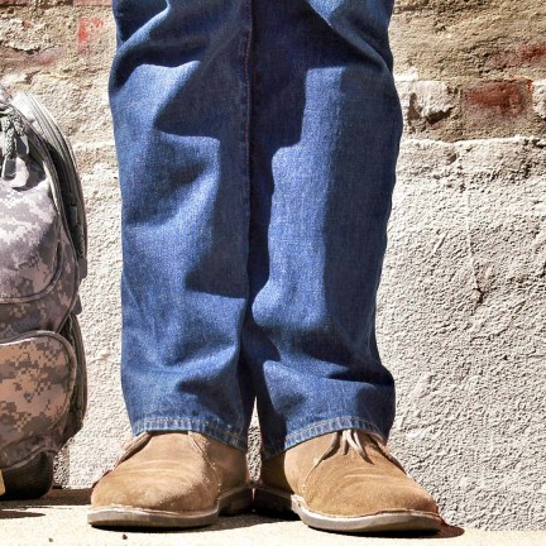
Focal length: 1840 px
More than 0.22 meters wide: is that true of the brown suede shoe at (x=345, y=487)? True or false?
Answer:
false
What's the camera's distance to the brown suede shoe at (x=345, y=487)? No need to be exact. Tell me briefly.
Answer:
1.6 meters.
